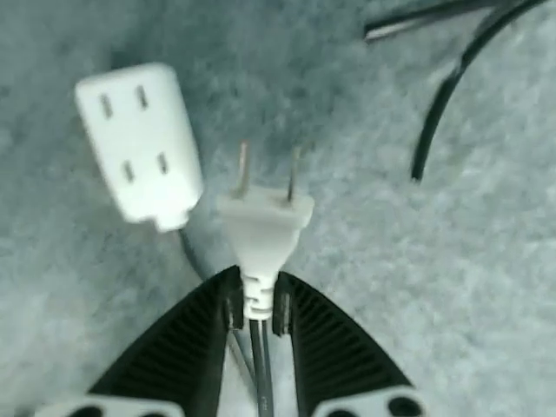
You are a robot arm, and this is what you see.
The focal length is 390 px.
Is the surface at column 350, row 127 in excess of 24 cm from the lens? no
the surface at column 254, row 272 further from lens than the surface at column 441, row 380 no
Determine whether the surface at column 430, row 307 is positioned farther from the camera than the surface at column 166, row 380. yes
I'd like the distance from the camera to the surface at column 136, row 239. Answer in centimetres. roughly 16.0 cm
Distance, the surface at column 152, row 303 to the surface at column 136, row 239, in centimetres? roughly 3.0 cm
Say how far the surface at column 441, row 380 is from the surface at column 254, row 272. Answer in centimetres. roughly 13.1 cm
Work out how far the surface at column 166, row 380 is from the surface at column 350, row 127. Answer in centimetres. roughly 10.9 cm
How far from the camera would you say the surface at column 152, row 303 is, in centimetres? roughly 16.9 cm
